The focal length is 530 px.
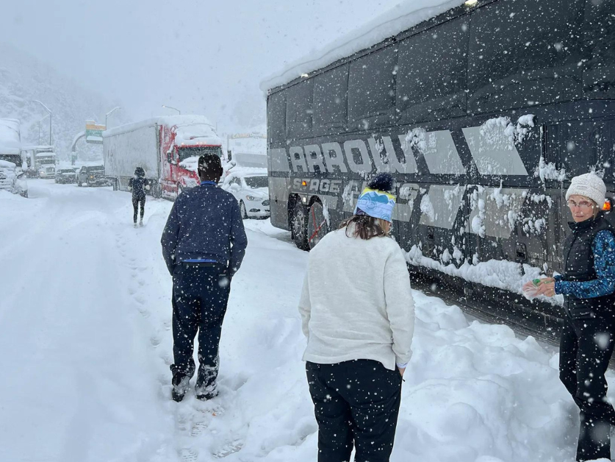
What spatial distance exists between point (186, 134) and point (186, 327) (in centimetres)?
2108

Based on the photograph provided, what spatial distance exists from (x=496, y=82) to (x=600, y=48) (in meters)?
1.36

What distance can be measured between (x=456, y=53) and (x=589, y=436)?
4.70 m

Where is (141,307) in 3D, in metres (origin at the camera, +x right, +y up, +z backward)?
(-2.17, -1.00, -7.01)

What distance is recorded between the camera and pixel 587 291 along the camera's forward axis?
9.87 ft

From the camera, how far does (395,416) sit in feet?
7.95

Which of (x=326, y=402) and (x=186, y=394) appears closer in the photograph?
(x=326, y=402)

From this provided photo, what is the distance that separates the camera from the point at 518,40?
544 centimetres

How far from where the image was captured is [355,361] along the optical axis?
2336 mm

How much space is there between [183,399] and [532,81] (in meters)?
4.49

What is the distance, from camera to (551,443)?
3.43 meters

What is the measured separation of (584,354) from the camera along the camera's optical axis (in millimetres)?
3094

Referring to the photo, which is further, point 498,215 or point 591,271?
point 498,215

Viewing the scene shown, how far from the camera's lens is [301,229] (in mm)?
11480

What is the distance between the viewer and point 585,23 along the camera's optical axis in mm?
4638

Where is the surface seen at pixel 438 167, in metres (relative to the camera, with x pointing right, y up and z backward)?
(1.69, 0.82, -6.78)

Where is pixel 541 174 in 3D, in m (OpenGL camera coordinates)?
(2.34, 0.56, -5.22)

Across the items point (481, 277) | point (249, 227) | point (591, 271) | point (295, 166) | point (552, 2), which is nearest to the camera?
point (591, 271)

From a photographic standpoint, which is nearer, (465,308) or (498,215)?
(498,215)

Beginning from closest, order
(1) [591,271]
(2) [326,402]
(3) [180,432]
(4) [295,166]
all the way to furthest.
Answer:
(2) [326,402] < (1) [591,271] < (3) [180,432] < (4) [295,166]

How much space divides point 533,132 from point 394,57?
2.96 m

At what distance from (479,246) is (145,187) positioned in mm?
11338

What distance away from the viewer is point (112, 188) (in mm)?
40803
